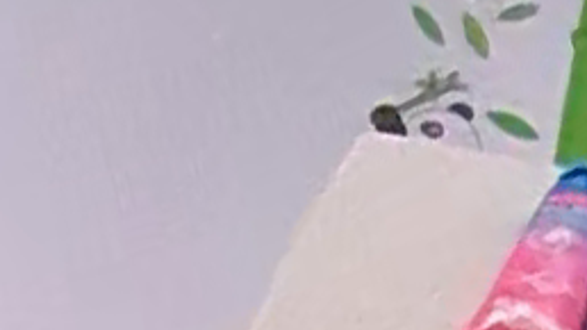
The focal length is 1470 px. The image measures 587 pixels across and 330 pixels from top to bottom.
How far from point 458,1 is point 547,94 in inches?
6.21

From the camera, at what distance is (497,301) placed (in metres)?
0.467

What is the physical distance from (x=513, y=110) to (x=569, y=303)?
1.338m

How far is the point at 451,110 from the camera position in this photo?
69.80 inches

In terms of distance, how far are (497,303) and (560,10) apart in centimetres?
135.6

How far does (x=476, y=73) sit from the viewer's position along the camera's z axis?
1795mm

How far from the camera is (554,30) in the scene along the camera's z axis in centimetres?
178.3

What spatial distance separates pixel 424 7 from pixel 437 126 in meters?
0.158

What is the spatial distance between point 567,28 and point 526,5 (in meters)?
0.059

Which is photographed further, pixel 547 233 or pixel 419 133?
pixel 419 133

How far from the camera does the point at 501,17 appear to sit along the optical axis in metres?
1.769

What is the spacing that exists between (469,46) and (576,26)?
0.132m

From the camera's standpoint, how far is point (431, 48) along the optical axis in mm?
1841

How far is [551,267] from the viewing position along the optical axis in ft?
1.589

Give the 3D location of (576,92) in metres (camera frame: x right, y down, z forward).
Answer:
(0.332, -0.085, 1.746)

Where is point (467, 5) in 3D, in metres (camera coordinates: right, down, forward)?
(0.209, -0.191, 1.785)

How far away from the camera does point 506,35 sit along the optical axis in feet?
5.814

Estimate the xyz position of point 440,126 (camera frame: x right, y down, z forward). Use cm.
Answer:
(17.5, -4.6, 176.6)

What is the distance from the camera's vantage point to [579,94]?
1743 mm

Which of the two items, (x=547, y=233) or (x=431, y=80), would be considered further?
(x=431, y=80)
